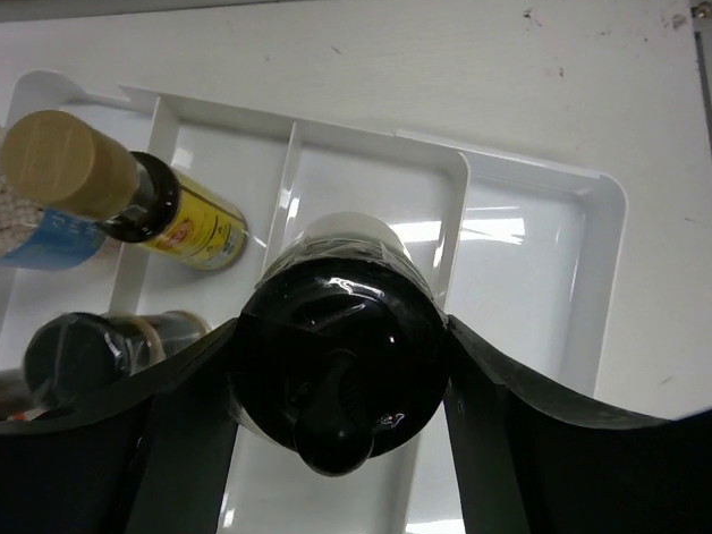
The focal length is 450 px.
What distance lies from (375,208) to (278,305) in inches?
6.64

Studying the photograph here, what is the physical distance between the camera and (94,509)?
0.06 meters

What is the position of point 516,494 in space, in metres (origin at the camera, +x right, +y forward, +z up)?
(0.027, 0.075, -0.039)

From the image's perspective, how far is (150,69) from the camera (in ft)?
0.95

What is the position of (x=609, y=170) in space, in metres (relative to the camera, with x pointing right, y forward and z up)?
(0.165, 0.288, 0.063)

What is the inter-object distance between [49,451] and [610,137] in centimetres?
33.1

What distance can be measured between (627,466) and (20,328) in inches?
12.79

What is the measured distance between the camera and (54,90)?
0.866 feet

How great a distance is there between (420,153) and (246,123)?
0.11 meters

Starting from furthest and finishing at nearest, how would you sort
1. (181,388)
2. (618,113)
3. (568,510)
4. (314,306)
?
(618,113), (314,306), (181,388), (568,510)

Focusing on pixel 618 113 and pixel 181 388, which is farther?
pixel 618 113

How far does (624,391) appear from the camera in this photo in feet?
0.90

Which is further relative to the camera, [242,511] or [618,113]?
[618,113]

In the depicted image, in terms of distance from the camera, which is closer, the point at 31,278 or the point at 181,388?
the point at 181,388

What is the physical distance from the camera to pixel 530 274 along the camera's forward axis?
10.99 inches

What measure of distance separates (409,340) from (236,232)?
0.509ft

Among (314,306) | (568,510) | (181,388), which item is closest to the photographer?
(568,510)

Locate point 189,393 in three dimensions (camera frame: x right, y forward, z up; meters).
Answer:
(-0.035, 0.095, -0.027)

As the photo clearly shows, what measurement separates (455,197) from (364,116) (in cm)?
7.9

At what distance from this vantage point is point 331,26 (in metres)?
0.30

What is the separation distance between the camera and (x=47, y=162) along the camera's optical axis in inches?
5.01

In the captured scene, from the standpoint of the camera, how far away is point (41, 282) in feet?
0.90

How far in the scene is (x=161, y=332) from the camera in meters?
0.21
